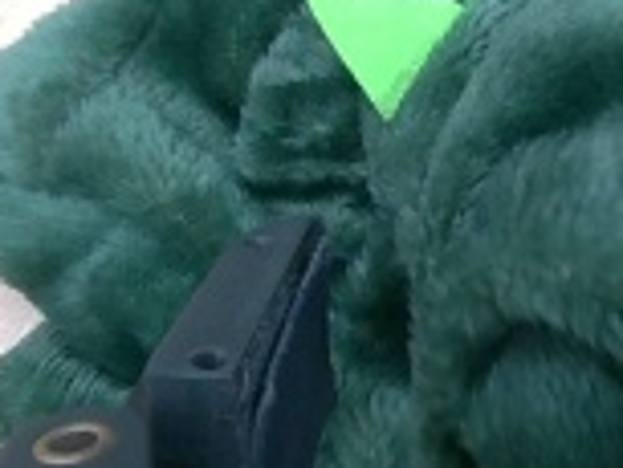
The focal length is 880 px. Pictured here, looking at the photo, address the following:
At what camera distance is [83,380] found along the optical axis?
0.139 metres

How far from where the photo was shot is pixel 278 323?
0.283ft

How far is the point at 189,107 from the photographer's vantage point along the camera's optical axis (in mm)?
135

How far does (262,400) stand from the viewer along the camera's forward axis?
0.255 ft

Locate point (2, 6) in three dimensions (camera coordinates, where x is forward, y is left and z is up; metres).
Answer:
(0.199, 0.065, 0.049)

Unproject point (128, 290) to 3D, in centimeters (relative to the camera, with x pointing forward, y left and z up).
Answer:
(13.0, 2.5, -0.8)

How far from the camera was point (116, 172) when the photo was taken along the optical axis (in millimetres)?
131

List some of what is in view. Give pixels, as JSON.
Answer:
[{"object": "toy", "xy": [600, 189]}]

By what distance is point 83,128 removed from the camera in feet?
0.448

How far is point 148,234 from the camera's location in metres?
0.132

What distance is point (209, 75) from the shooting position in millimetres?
137
